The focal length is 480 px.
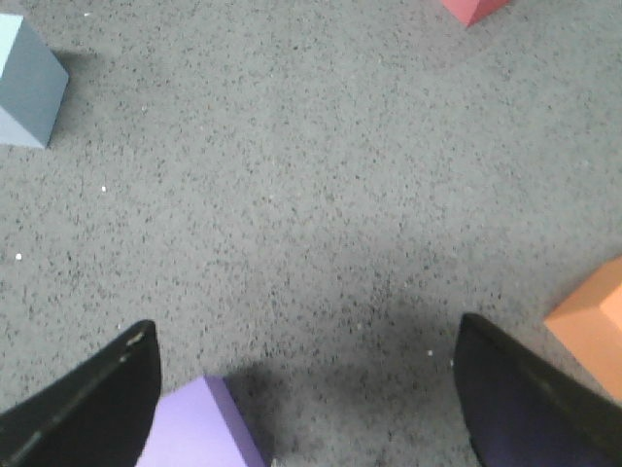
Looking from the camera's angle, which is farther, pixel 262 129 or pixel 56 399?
pixel 262 129

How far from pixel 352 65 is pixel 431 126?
75 millimetres

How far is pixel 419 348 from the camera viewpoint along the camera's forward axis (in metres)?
0.292

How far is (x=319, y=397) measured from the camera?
0.925ft

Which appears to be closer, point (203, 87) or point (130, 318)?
point (130, 318)

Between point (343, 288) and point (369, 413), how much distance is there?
7.4cm

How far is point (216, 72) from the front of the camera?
1.152ft

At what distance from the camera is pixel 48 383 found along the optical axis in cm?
28.1

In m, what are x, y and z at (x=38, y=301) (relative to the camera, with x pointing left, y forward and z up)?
(0.165, 0.296, -0.048)

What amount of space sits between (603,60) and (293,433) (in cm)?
34.4

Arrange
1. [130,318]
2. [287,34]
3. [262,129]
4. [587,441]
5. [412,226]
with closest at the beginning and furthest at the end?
[587,441] < [130,318] < [412,226] < [262,129] < [287,34]

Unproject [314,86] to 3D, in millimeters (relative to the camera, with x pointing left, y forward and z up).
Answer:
(-5, 349, 99)

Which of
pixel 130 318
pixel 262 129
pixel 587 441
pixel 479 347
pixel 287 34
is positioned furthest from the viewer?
pixel 287 34

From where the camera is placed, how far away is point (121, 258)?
1.002 ft

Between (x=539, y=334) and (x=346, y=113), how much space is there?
192mm

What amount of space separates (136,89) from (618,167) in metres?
0.342

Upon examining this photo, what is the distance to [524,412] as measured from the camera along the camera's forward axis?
0.281 feet

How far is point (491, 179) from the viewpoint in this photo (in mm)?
328

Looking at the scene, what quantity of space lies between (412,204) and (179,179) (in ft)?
0.518

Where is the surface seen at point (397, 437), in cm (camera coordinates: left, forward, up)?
(-5.1, 27.6, -12.3)

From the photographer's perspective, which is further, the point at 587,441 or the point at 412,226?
the point at 412,226

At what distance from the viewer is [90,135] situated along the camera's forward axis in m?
0.333

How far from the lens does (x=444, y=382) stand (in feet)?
0.938
